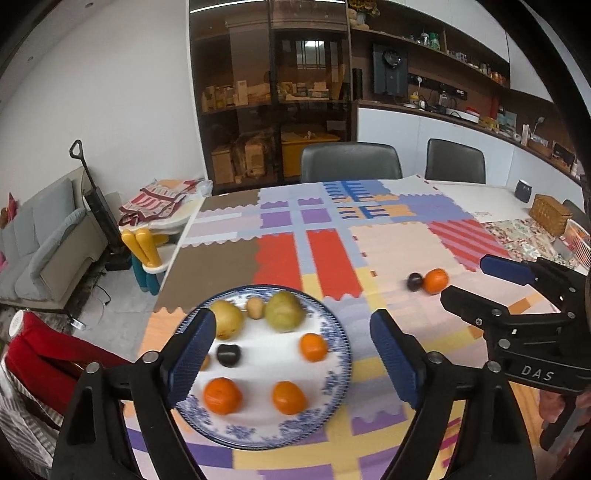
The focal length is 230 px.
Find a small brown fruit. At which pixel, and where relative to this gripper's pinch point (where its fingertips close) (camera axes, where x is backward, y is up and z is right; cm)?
[255, 308], offset (-14.7, -3.8, -4.7)

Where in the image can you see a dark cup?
[523, 191]

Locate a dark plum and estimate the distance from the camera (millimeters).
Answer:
(414, 281), 297 millimeters

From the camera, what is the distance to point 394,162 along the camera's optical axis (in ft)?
2.322

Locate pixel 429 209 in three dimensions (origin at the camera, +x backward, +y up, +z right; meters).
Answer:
(-0.516, 0.111, 0.359)

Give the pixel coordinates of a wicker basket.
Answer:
(550, 214)

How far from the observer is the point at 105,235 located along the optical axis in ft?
4.998

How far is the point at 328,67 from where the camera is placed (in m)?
1.044

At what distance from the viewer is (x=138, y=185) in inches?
55.42

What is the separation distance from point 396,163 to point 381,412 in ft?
2.524

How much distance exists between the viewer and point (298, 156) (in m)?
1.207

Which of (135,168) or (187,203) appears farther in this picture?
(135,168)

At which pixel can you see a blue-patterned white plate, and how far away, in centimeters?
[334,373], 21.5 centimeters

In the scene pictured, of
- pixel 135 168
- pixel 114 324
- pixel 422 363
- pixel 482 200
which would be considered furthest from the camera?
pixel 135 168

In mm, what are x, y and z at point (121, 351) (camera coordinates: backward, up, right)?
(-939, -579, -992)

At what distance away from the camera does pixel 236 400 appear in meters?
0.180

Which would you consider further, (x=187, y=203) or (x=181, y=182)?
(x=181, y=182)

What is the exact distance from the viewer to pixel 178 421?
0.567ft

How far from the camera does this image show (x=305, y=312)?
0.285 meters

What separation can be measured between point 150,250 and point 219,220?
31.55 inches

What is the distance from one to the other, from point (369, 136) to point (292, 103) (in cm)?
49.1

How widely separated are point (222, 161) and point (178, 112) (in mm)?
523
